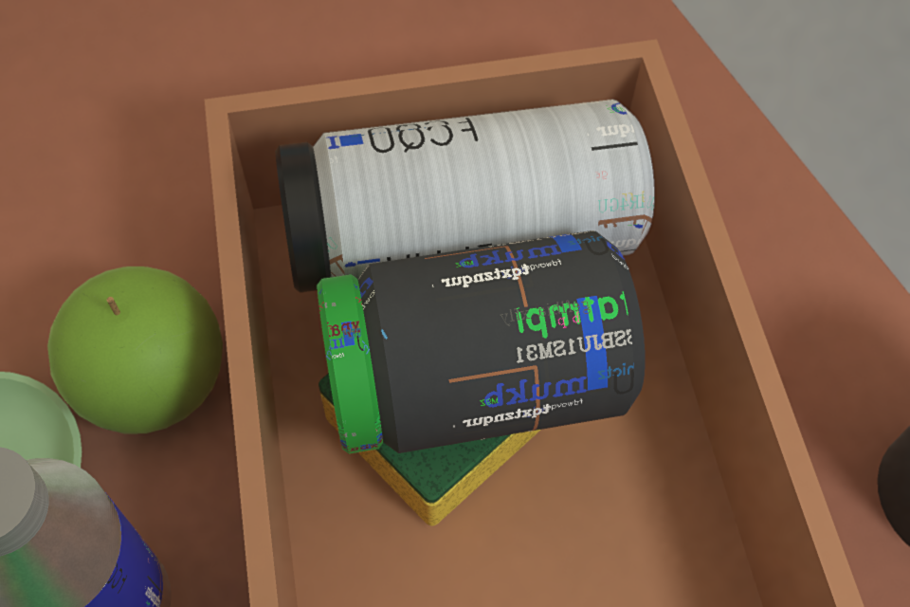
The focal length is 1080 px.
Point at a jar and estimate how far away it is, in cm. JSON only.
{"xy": [463, 187], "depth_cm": 41.0}
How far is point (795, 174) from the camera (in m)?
0.54
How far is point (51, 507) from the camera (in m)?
0.33
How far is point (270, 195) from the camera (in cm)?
51.3
